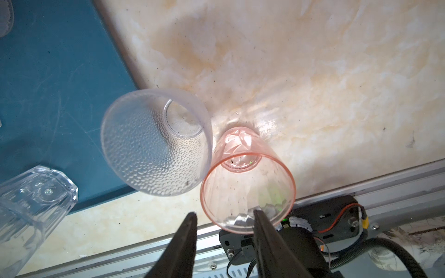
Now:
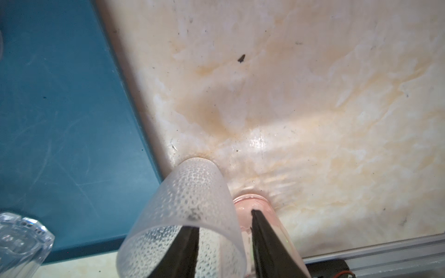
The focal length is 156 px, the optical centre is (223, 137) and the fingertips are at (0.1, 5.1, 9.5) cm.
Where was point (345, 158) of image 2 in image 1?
[325, 72]
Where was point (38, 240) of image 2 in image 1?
[66, 189]
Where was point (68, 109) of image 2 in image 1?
[67, 60]
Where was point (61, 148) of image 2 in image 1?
[68, 98]
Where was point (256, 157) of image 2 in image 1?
[233, 85]
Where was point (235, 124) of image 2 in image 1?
[207, 53]
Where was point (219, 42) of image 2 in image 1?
out of view
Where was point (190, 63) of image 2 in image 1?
out of view
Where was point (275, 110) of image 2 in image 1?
[241, 31]
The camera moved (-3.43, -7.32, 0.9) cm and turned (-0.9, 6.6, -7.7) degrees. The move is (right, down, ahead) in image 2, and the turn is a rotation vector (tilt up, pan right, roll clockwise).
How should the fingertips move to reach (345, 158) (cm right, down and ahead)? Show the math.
Match in image 1: (325, 72)
Lens distortion: small, but non-square pixels can throw off triangulation
Depth by eye ≈ 16.5 cm
Right of the camera = (x − centre x) × depth ÷ focal length = (345 − 223) × 16.5 ÷ 156 = 12.9 cm
Down from the camera = (y − centre y) × depth ÷ focal length = (158 − 137) × 16.5 ÷ 156 = 2.2 cm
From the fingertips = (right, down, depth) − fingertips = (12.9, 2.2, 16.5) − (0.1, 5.1, 9.5) = (12.8, -2.9, 7.0) cm
Would closing now pinch that exact spot? no
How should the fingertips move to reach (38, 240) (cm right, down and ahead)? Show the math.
Match in image 1: (66, 189)
Lens distortion: small
Corrected for the turn = (66, 189) rotated by (0.9, -6.6, 7.7) degrees = (19, 168)
Parallax in y = 168 − 240 = -72 px
Pixels from centre = 168 − 137 = 31 px
Depth = (focal length × move down − pixels from centre × move ahead) ÷ parallax = (156 × (-7.32) − 31 × 0.9) ÷ (-72) = (-1141.92 − 27.9) ÷ (-72) = -1169.82 ÷ (-72) = 16.2 cm
Right of the camera ≈ -19.2 cm
Down from the camera ≈ 10.0 cm
From the fingertips = (right, down, depth) − fingertips = (-19.2, 10.0, 16.2) − (0.1, 5.1, 9.5) = (-19.3, 4.9, 6.7) cm
Would closing now pinch that exact spot? no
